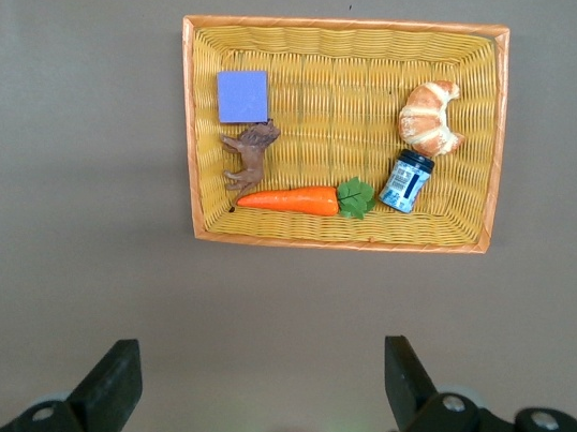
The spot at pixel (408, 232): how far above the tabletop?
3.7 cm
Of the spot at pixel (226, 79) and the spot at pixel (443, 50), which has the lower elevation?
the spot at pixel (443, 50)
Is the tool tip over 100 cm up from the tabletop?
nope
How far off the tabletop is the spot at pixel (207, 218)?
5.2 cm
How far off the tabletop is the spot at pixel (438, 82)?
3.1 cm
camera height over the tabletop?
59.0 cm
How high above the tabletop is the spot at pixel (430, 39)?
5.2 cm
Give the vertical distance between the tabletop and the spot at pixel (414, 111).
4.4 cm
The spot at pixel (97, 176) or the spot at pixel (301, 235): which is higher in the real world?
the spot at pixel (301, 235)
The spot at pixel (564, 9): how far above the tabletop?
0.0 cm
